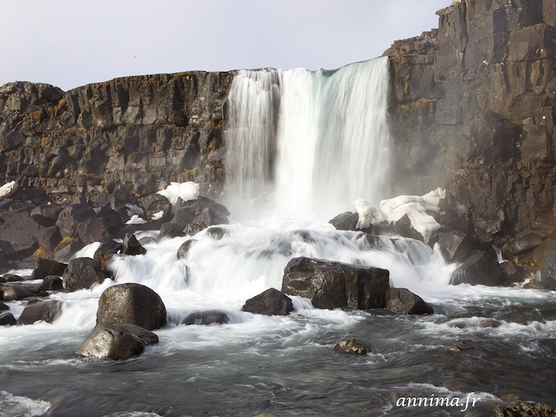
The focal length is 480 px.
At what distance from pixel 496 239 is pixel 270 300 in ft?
33.8

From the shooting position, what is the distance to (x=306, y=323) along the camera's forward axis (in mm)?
11201

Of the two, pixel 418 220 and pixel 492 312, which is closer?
pixel 492 312

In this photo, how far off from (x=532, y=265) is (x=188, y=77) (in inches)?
825

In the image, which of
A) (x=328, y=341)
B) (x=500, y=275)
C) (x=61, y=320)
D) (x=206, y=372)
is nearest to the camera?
(x=206, y=372)

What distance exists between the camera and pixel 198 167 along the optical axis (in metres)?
28.0

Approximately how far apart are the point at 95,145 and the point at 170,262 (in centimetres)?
1715

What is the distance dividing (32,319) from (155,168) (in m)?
18.2

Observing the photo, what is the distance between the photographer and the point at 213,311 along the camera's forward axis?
11.6m

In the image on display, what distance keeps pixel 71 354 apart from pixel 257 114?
19.8 metres

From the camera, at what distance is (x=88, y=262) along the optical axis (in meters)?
15.4

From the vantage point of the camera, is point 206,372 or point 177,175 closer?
point 206,372

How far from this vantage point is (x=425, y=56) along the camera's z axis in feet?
75.5

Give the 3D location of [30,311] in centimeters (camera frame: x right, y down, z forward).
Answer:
(-616, 256, 1175)

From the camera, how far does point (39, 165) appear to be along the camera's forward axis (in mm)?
31758

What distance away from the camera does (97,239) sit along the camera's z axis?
21.6 meters

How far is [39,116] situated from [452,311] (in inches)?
1195

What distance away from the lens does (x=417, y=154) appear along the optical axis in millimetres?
22344

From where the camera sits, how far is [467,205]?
61.5 ft

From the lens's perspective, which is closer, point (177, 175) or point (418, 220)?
point (418, 220)

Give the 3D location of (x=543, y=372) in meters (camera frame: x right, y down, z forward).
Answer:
(4.23, 2.61, 7.73)

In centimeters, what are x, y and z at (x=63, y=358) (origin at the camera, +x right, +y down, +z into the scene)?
(-399, 279, 882)

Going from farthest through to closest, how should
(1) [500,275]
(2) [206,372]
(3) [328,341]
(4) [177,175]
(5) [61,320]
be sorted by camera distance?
(4) [177,175]
(1) [500,275]
(5) [61,320]
(3) [328,341]
(2) [206,372]
